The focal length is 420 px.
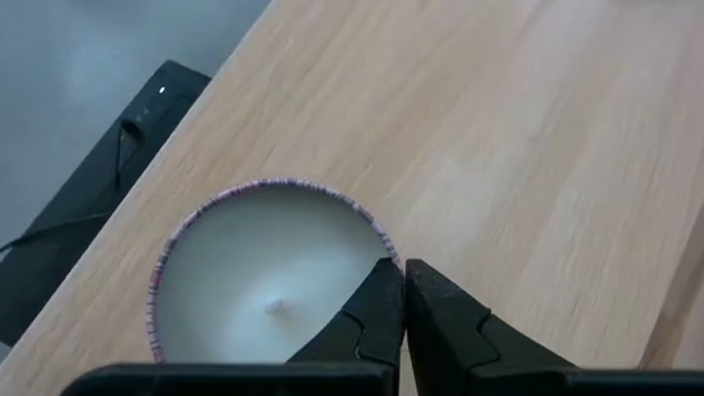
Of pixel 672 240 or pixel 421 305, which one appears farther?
pixel 672 240

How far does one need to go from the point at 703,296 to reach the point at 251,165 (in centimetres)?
39.1

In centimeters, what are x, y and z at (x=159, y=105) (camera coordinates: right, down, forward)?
(-27.1, -13.1, 60.1)

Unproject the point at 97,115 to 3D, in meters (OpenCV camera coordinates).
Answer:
(-0.664, -0.215, 1.114)

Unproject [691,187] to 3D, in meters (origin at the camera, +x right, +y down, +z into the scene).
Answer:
(0.148, -0.005, 0.176)

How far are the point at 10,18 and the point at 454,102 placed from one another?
139.2 centimetres

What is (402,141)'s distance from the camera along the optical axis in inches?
6.19

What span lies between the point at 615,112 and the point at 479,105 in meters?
0.063

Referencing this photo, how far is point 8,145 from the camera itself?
3.490 feet

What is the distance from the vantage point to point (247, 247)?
0.373ft

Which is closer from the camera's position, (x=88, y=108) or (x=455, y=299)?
(x=455, y=299)

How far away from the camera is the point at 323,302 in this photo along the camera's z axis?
0.366ft

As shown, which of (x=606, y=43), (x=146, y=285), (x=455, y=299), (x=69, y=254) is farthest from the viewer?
(x=69, y=254)

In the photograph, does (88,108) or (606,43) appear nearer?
(606,43)

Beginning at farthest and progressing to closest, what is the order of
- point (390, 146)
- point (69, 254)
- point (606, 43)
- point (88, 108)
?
point (88, 108) → point (69, 254) → point (606, 43) → point (390, 146)

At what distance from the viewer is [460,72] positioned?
0.166m

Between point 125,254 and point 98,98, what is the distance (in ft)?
3.885

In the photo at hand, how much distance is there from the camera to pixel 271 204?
0.115m

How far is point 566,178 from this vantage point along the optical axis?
166mm

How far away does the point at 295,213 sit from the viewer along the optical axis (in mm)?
115

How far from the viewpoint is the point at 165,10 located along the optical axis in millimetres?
1192

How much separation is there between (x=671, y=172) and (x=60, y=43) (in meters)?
1.371
